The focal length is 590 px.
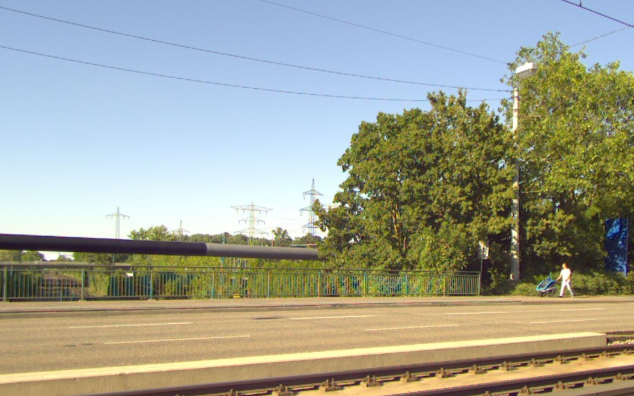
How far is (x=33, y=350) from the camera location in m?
9.41

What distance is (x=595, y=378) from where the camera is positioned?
28.3 ft

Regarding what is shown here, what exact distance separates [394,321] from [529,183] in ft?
71.9

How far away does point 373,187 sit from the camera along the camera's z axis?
1373 inches

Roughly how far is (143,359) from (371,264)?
26418 millimetres

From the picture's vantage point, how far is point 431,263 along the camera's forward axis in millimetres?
30015

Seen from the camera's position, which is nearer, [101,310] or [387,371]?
[387,371]

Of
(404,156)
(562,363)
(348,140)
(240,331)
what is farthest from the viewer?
(348,140)

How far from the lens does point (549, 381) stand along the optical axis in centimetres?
798

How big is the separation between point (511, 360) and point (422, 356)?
153cm

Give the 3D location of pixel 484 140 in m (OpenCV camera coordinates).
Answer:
(10.35, -3.33, 37.54)

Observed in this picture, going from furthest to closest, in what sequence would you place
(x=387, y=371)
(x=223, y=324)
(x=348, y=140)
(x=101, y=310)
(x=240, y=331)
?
(x=348, y=140) > (x=101, y=310) > (x=223, y=324) > (x=240, y=331) > (x=387, y=371)

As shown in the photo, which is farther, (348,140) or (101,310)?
(348,140)

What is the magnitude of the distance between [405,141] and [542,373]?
2721cm

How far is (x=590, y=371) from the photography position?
851 cm

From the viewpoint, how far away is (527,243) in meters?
35.4

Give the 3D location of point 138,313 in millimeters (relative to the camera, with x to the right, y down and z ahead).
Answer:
(-5248, 3255, 16979)

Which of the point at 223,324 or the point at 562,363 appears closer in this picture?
the point at 562,363

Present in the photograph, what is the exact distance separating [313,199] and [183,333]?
1075 inches

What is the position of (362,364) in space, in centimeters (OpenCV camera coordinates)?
(71, 250, 912)

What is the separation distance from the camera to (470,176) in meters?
35.9

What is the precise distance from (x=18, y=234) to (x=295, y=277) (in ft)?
106

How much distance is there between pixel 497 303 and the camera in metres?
24.5
